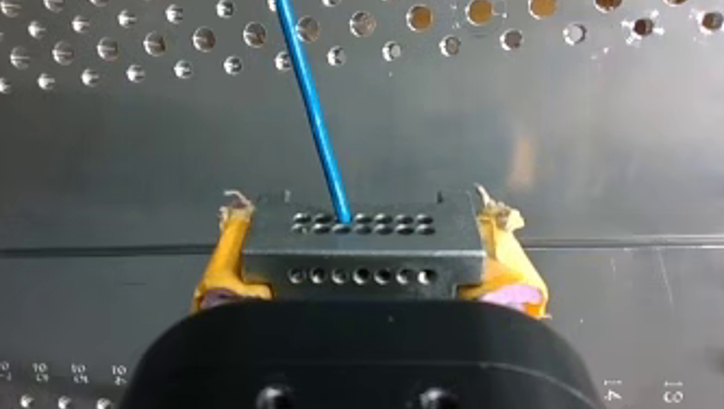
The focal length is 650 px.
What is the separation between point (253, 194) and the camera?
25.1 cm

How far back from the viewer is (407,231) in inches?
4.64

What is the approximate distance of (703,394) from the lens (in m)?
0.228

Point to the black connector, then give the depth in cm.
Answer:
(359, 244), 11.3 cm

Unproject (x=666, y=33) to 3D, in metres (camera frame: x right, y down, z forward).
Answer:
(0.096, -0.054, 0.206)

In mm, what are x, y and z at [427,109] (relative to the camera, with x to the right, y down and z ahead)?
(23, -33, 228)

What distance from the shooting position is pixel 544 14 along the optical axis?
213mm

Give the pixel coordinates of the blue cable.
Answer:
[298,64]

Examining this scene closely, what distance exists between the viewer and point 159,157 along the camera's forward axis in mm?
256

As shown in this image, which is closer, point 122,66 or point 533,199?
point 533,199

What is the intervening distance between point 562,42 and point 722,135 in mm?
59

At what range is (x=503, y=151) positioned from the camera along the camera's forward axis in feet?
0.740

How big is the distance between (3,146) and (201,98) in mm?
92

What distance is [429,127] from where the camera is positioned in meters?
0.229

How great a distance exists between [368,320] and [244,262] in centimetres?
3.7

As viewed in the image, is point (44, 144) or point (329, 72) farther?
point (44, 144)

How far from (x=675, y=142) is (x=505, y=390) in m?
0.167

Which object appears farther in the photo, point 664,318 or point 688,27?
point 664,318

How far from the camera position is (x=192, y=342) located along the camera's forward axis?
3.22 inches
